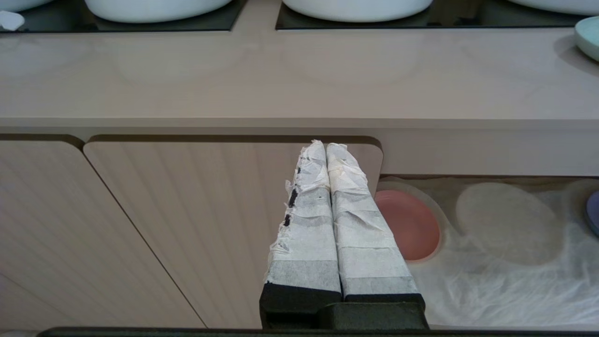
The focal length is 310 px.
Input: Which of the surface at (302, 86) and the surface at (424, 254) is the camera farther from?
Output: The surface at (424, 254)
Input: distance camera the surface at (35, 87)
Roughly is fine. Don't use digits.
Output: Seventeen inches
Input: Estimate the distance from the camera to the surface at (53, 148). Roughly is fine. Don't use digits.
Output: Sixteen inches
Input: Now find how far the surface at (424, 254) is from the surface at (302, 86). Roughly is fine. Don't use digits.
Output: Nineteen inches
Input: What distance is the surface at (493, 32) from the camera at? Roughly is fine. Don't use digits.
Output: Twenty inches
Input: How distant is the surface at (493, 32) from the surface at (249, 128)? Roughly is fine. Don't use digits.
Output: Eighteen inches
